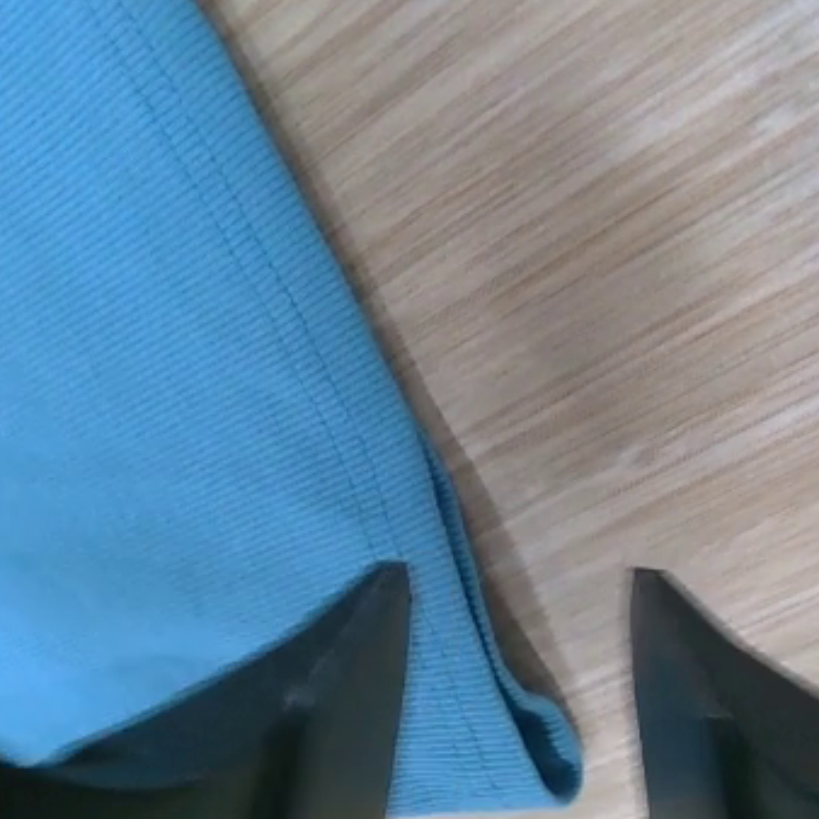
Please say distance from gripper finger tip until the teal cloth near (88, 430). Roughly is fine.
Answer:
0.09 m
